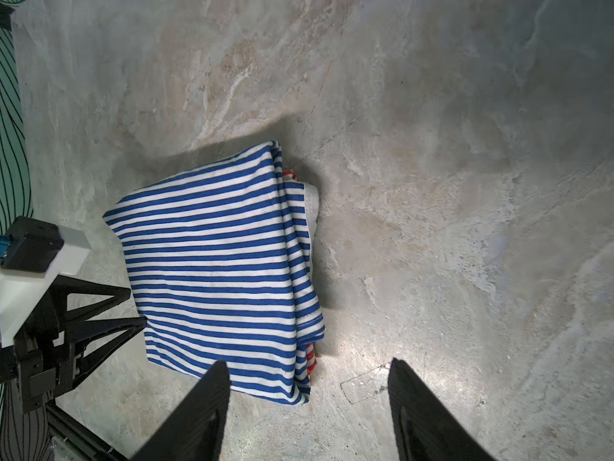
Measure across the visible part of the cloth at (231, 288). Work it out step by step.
Physical size ≈ 19.5 cm
Edges: (194, 169), (266, 398)
Size in the image = sqrt((266 - 194)^2 + (398 - 169)^2) = 240 px
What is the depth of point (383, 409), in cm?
7.0
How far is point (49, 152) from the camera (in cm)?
44.9
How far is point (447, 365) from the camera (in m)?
0.189
